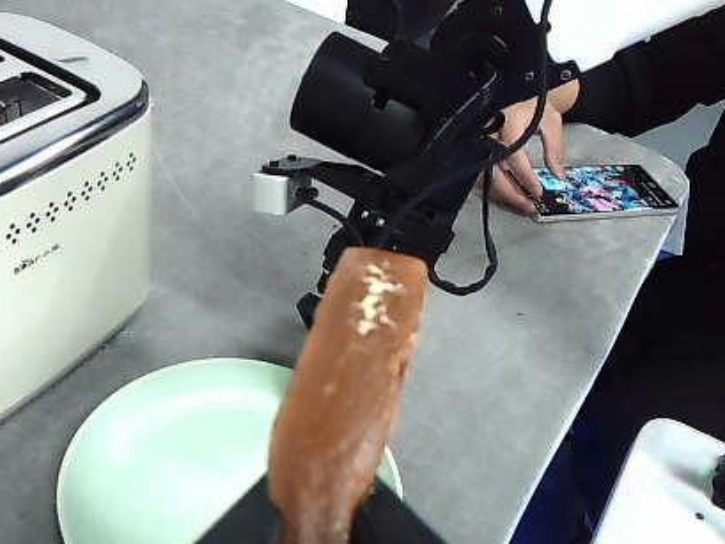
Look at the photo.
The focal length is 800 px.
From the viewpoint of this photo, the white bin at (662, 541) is 51.5cm away.
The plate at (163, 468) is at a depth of 47.9cm.
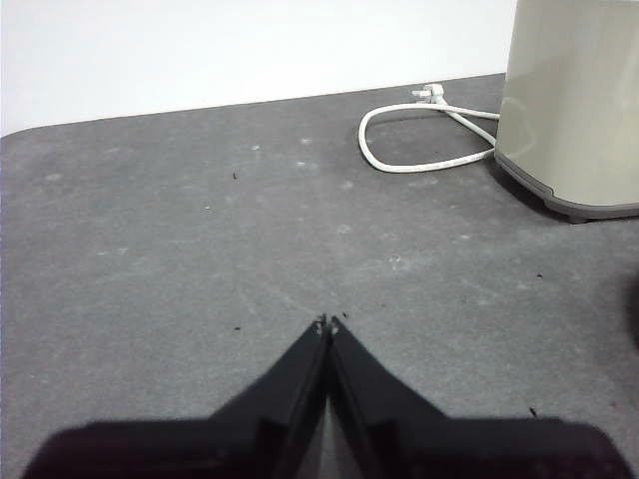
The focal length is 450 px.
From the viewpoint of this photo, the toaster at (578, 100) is 33.3cm away.
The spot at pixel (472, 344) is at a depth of 28.1cm.
